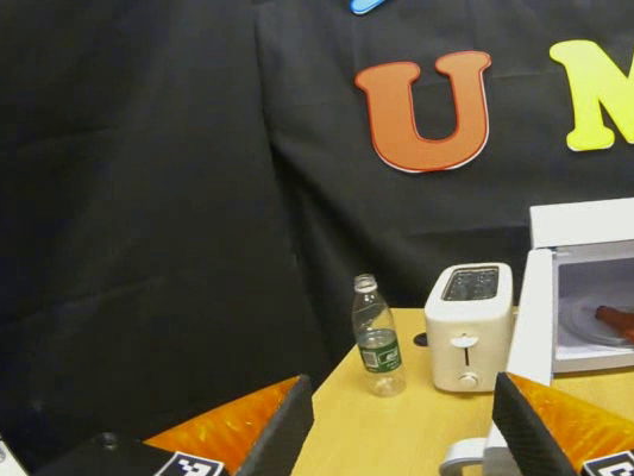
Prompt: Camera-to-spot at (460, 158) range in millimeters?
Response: 747

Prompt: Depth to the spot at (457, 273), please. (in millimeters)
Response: 575

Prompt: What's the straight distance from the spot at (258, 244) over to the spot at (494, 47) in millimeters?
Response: 726

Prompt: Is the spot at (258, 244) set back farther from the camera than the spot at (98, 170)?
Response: Yes

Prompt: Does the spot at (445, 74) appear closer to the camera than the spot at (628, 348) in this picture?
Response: No

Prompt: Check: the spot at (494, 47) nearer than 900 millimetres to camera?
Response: Yes

